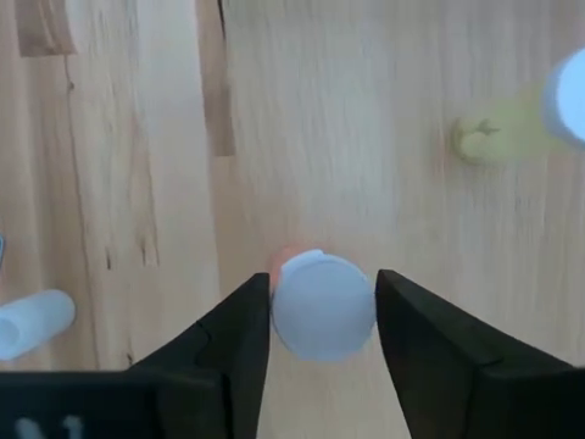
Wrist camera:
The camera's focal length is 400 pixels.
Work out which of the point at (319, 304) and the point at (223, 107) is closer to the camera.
The point at (319, 304)

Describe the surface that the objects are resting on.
They're on a light-coloured wooden surface with visible grain.

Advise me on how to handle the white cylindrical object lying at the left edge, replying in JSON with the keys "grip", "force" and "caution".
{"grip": "close the fingers across its sides", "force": "gentle", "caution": "it may roll if nudged"}

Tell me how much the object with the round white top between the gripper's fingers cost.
I can't tell its price from a photo.

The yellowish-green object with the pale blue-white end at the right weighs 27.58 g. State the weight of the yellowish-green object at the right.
27.58 g

